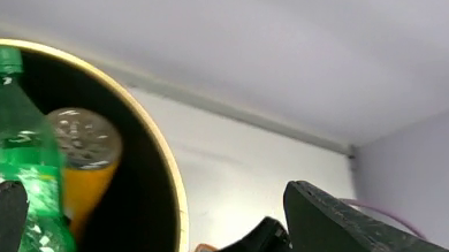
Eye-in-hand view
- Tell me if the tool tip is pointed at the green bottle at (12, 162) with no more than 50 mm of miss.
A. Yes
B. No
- B
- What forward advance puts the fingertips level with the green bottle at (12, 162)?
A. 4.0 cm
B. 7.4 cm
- B
